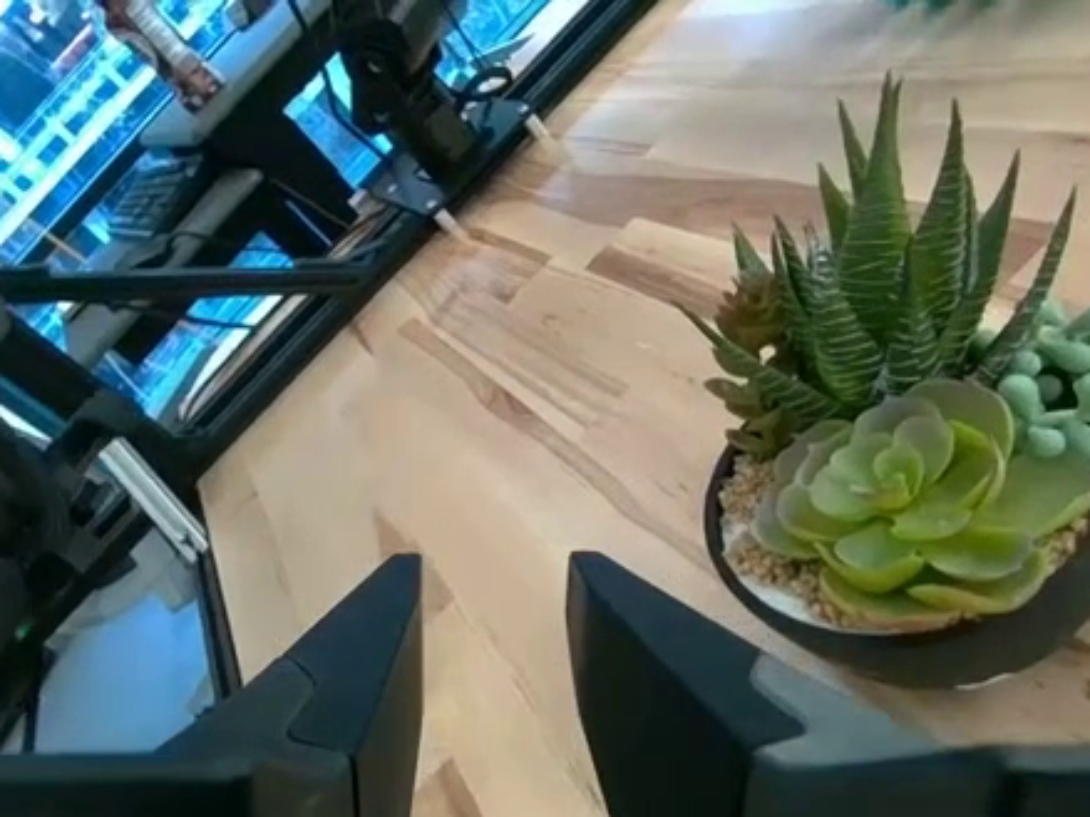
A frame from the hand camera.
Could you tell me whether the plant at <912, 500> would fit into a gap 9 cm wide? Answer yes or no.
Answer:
Yes.
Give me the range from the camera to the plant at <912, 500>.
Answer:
Around 189 mm.
